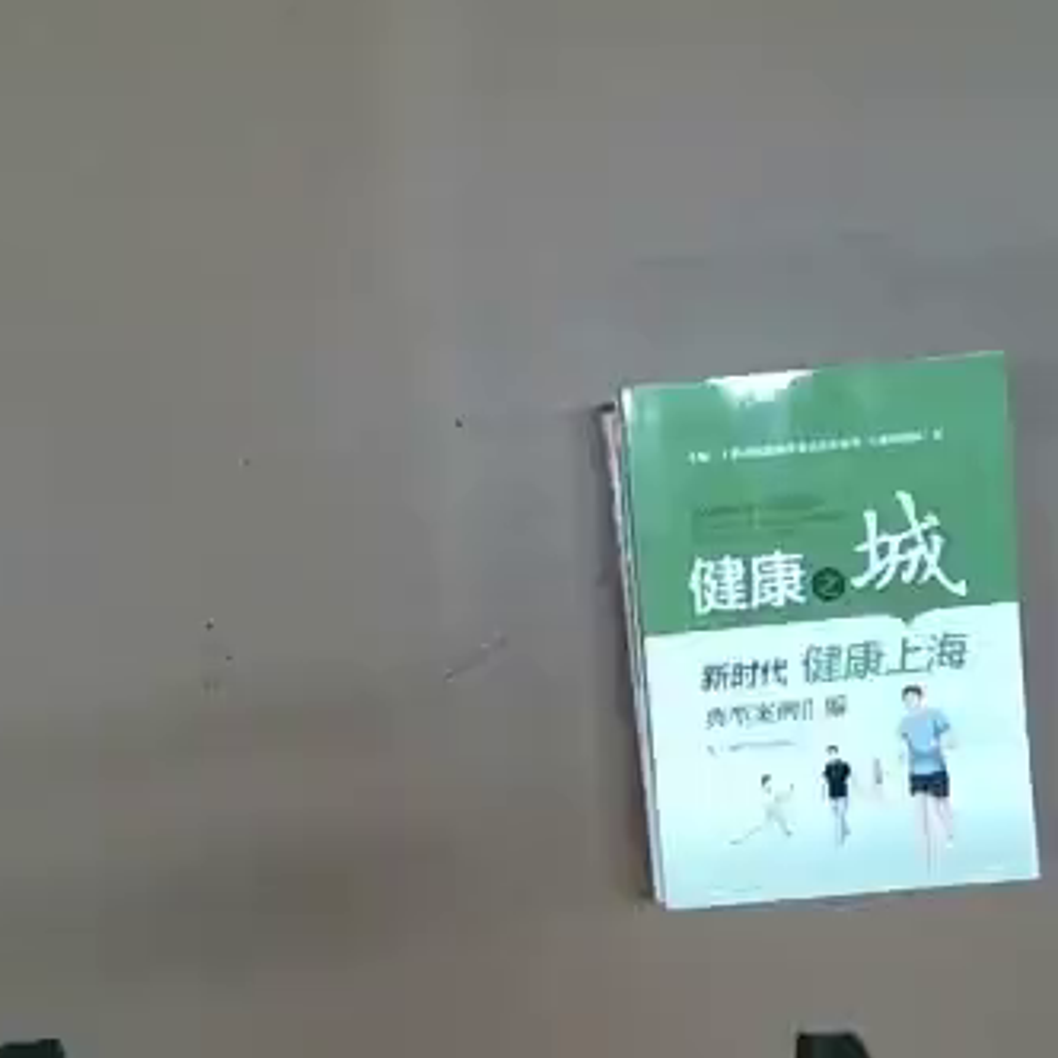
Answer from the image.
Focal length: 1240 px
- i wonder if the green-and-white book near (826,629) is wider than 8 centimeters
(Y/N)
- Y
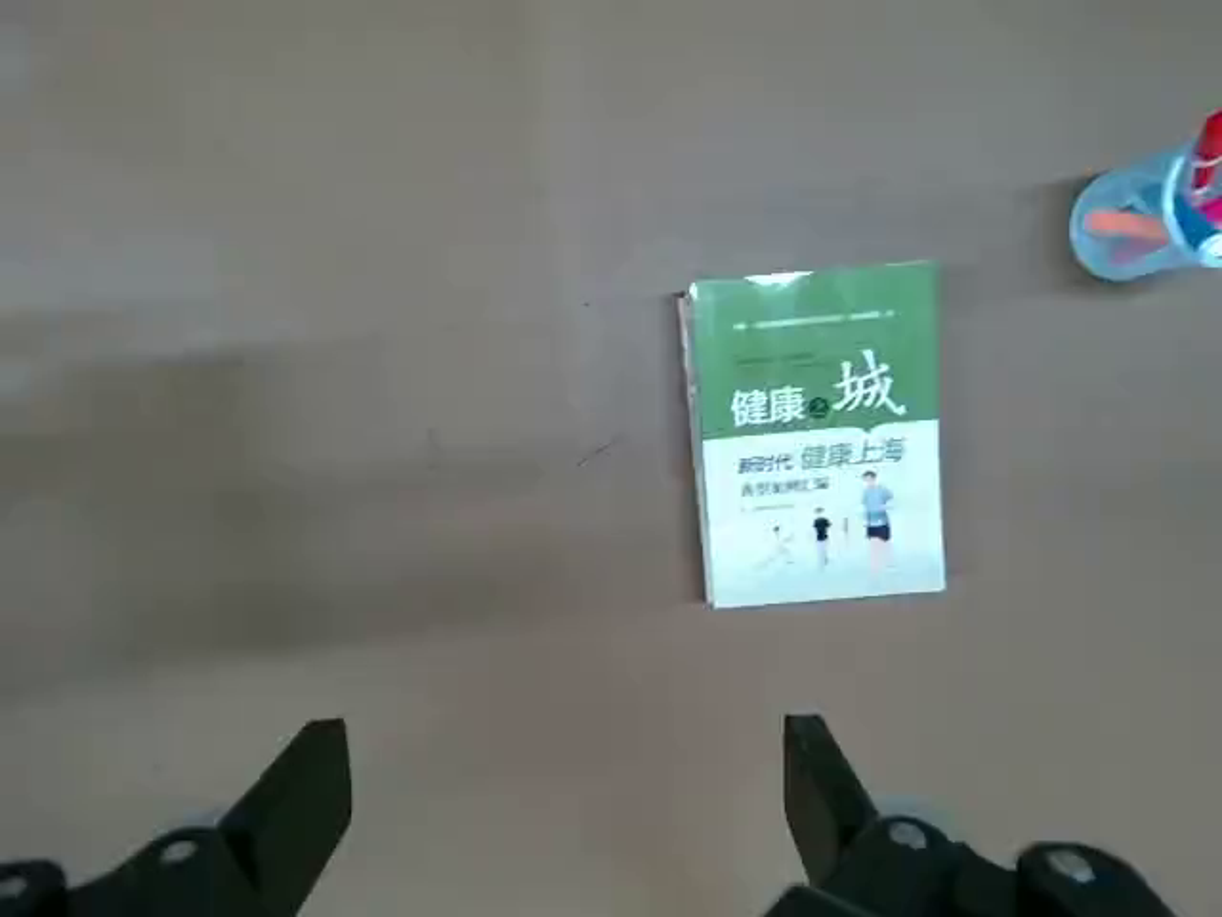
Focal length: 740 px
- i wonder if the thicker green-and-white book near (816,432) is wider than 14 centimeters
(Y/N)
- Y
